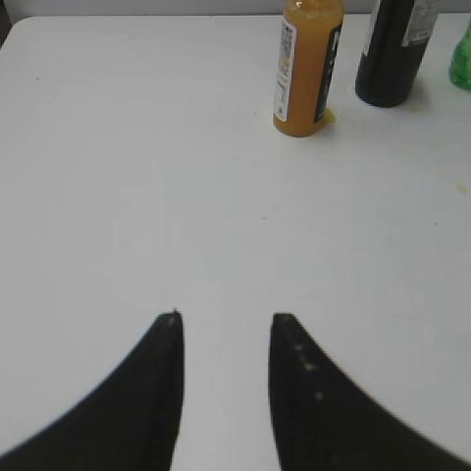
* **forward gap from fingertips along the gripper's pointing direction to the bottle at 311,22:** 12.0 in
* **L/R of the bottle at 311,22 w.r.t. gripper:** right
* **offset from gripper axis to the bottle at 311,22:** right: 2.7 in, then up: 3.4 in
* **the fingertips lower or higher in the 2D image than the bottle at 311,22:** lower
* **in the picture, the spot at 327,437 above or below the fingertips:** below
